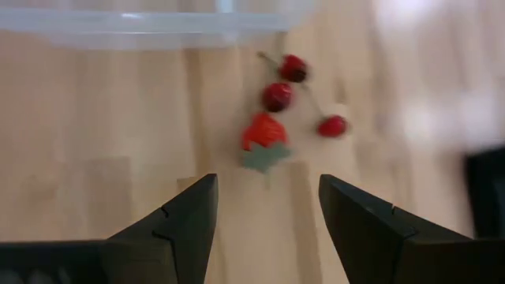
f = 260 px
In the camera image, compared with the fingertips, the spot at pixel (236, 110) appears higher.
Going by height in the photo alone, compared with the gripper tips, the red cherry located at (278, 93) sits higher.
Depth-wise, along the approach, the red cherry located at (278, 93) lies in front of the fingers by 10 cm.
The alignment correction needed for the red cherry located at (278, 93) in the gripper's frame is 1 cm right and 2 cm up.
